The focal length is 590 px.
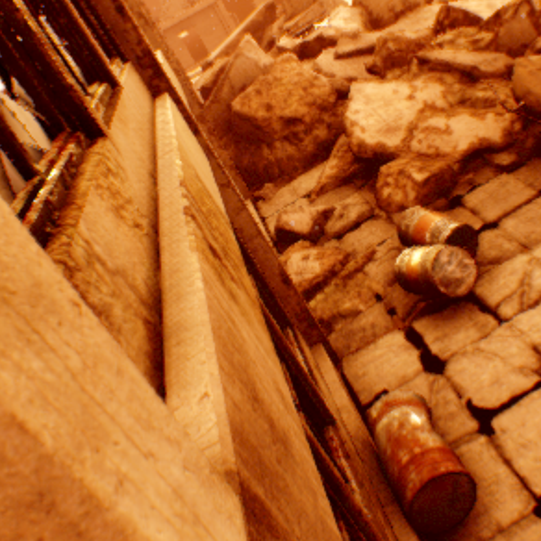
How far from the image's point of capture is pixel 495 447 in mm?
4942

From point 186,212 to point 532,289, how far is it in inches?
188

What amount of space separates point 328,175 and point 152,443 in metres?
9.67

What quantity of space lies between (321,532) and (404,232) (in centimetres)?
609

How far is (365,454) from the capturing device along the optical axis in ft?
16.7

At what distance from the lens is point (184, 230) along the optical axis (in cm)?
214

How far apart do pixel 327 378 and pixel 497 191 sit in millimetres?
3704

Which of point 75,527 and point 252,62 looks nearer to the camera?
point 75,527

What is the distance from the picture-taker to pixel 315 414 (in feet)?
15.4

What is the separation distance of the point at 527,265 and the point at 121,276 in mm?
5732

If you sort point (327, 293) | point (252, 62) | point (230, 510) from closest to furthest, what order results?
point (230, 510)
point (327, 293)
point (252, 62)

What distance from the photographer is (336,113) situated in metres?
11.4

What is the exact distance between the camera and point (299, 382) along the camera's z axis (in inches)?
180

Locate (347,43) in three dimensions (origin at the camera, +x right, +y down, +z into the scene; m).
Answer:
(1.72, -5.11, 12.54)

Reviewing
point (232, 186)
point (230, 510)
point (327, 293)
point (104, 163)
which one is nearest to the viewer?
point (230, 510)

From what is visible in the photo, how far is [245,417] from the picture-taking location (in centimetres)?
138

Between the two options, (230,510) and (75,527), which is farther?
(230,510)

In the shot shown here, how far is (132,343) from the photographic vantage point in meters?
1.34

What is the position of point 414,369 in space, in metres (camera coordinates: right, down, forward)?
(1.44, 0.94, 6.02)

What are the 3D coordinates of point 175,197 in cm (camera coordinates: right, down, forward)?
(-40, -33, 251)

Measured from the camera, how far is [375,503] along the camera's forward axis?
423 centimetres

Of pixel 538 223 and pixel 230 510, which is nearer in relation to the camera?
pixel 230 510

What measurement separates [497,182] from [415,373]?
3397mm
